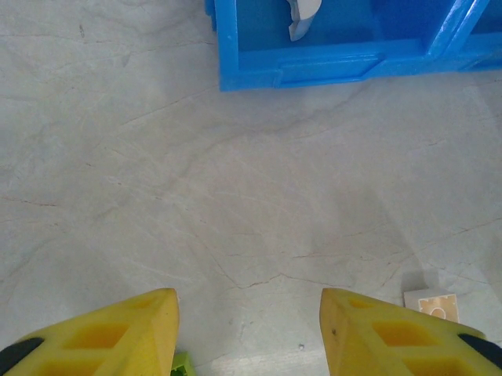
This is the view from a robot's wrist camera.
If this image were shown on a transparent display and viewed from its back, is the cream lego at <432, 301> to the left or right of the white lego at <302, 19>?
left
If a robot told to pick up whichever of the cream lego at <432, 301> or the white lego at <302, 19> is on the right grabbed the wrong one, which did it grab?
the white lego
